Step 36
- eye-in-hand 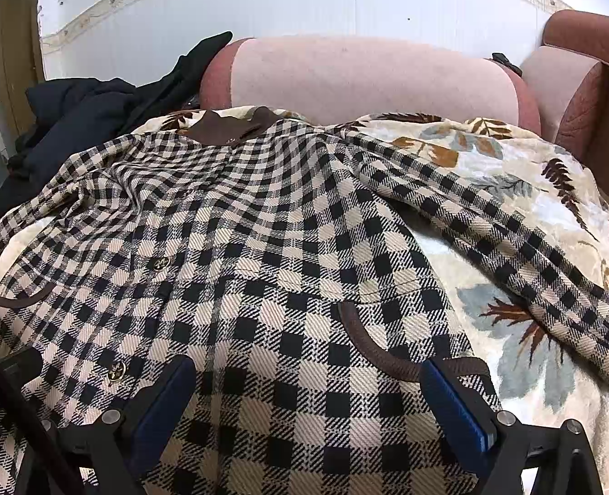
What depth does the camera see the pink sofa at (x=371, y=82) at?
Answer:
47.9 centimeters
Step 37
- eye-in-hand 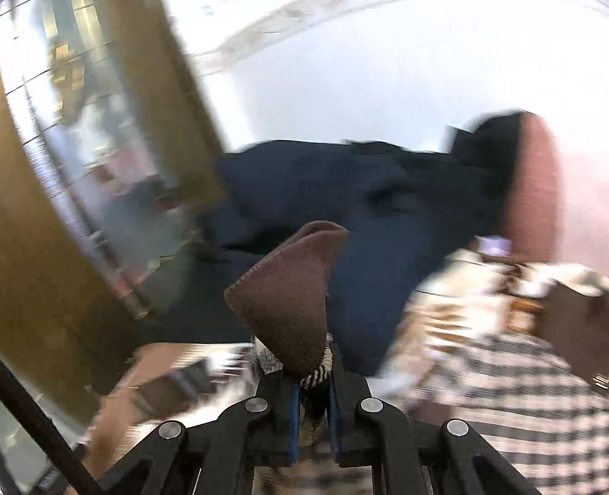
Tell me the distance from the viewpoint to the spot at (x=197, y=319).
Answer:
44.8 centimeters
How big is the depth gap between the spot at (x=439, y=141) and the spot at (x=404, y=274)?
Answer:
29.6 centimeters
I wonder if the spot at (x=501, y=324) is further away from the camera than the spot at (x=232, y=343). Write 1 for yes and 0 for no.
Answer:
0
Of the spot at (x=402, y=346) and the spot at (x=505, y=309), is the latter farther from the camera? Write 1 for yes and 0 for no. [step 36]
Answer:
1
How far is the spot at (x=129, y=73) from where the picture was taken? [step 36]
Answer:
72.4 centimeters
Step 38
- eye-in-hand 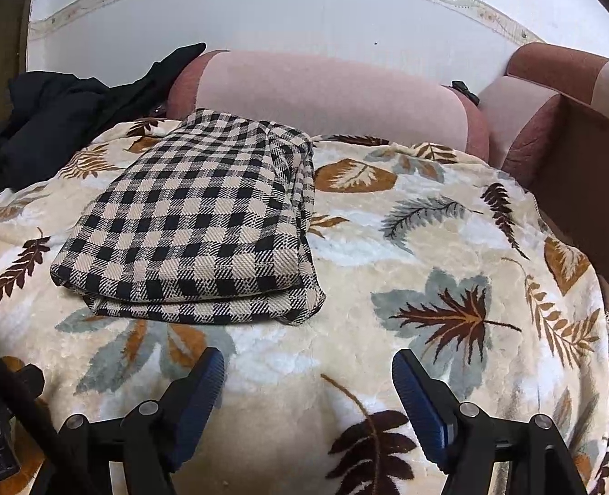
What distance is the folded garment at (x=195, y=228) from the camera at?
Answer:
20.1 centimeters
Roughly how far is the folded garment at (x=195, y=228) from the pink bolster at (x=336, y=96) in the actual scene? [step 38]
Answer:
48.8 centimeters
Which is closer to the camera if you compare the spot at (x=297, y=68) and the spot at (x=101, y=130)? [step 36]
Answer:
The spot at (x=101, y=130)
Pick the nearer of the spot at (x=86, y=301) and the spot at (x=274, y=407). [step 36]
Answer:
The spot at (x=274, y=407)
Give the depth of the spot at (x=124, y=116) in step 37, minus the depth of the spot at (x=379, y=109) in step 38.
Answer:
9.5 centimeters
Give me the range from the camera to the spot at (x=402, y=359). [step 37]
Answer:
30.4 centimeters
